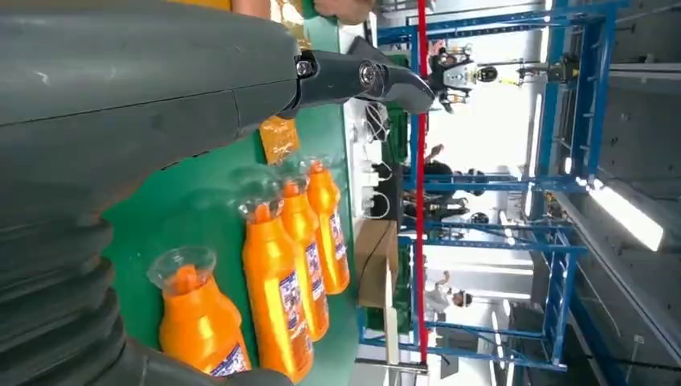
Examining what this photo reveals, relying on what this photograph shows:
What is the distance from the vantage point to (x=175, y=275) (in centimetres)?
31.3

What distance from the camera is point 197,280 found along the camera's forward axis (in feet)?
1.046

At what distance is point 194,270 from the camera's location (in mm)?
322

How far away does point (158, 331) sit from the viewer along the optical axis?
1.079 ft
